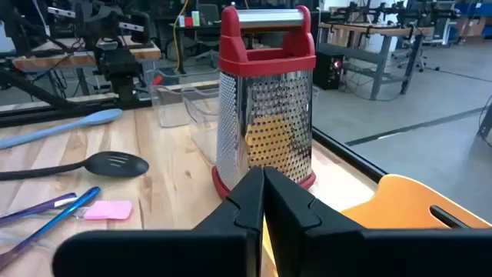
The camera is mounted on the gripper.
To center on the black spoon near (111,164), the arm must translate left.
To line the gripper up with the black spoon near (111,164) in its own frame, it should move 23.8cm to the left and 13.6cm down.
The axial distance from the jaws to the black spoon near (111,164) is 28.5cm.
